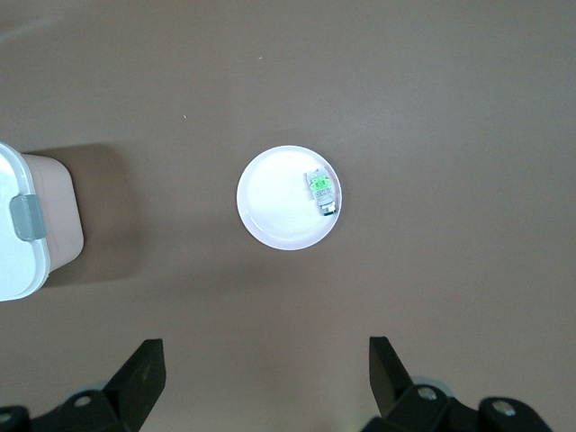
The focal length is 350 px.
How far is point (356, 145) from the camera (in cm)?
60.9
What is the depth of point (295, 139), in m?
0.613
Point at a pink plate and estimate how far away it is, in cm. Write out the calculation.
Pixel: (274, 216)
Opposite edges: (237, 198), (341, 198)
Size in the image = 341 − 237 = 104 px
Physical size ≈ 18.4 cm
Distance from the camera = focal length × physical size ÷ size in the image = 350 × 18.4 ÷ 104 = 61.9 cm
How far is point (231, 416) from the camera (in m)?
0.695
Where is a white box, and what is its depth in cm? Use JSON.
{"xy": [23, 261], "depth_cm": 49.9}
